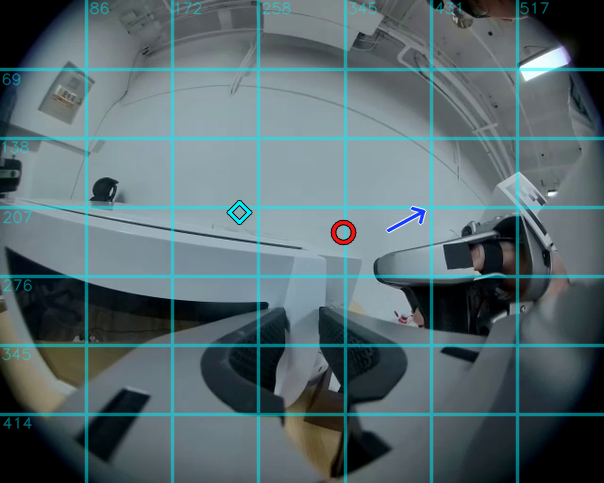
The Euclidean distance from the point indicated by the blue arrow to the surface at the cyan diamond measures 1688 mm.
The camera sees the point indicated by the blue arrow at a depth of 1180 mm.
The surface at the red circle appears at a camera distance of 1063 mm.
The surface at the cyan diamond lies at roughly 946 mm from the camera.
